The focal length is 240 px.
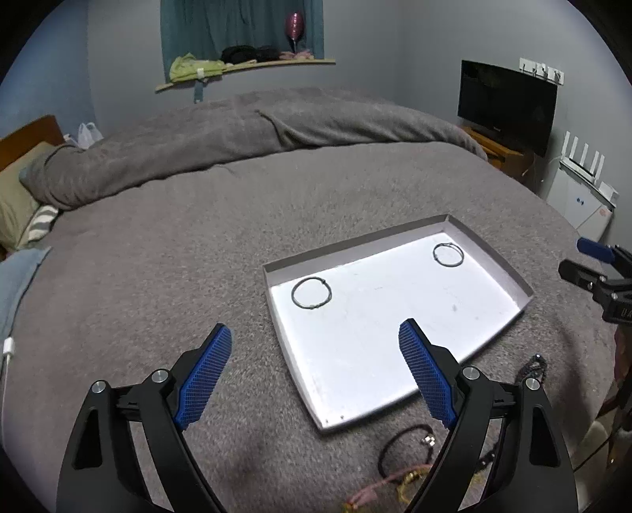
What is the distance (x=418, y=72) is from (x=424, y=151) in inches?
73.54

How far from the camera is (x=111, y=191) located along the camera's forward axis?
57.6 centimetres

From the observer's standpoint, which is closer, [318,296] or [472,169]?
[318,296]

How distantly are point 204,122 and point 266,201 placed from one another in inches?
21.56

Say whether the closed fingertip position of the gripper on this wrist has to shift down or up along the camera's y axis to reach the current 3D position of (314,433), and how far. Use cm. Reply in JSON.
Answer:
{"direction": "down", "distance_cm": 11.4}

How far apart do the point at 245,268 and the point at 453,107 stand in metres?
2.084

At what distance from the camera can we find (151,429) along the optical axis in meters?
0.044

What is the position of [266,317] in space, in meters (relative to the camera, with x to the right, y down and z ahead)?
(-0.056, 0.064, 0.268)

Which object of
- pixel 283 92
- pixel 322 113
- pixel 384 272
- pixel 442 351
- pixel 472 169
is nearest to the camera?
pixel 442 351

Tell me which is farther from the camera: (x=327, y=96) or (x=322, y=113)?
(x=327, y=96)

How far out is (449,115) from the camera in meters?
1.531

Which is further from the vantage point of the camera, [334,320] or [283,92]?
[283,92]

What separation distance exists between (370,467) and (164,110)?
2445 mm

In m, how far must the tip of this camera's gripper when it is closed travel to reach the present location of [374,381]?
0.120

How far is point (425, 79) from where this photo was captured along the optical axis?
1614mm

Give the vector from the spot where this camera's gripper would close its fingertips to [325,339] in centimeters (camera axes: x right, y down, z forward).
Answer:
(1.0, 4.6, 11.2)

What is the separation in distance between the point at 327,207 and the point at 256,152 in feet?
1.202

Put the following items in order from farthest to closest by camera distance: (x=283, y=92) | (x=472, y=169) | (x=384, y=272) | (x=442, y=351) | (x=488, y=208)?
(x=283, y=92)
(x=472, y=169)
(x=488, y=208)
(x=384, y=272)
(x=442, y=351)

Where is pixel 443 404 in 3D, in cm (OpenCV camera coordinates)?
(4.2, 4.7, 6.2)

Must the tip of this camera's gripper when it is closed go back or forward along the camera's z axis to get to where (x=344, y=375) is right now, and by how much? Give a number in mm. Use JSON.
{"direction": "forward", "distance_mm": 80}

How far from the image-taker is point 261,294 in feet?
0.966

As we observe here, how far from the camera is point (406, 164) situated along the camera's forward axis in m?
0.572

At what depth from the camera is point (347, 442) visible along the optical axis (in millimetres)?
160

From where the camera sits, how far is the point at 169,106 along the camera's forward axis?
1.514 meters

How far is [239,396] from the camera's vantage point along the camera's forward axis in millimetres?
200

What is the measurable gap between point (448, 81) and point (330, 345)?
222.1 cm

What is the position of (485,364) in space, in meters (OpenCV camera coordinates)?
(0.179, 0.109, 0.194)
